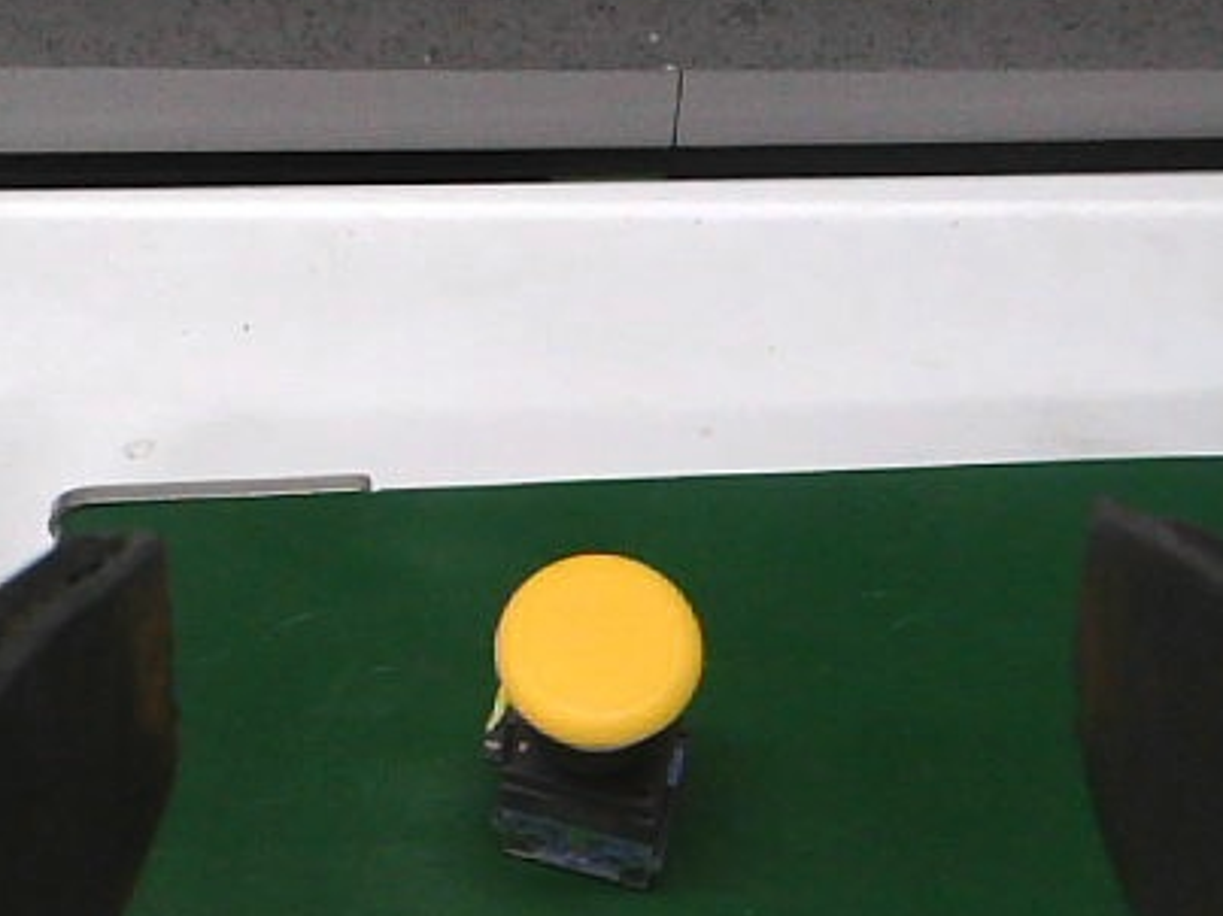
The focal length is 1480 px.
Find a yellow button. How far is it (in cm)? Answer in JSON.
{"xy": [596, 632], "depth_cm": 26.7}
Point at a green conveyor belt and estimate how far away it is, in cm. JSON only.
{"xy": [884, 893], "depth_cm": 31.7}
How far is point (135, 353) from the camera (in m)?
0.49
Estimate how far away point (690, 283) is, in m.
0.53
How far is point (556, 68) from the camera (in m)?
0.52
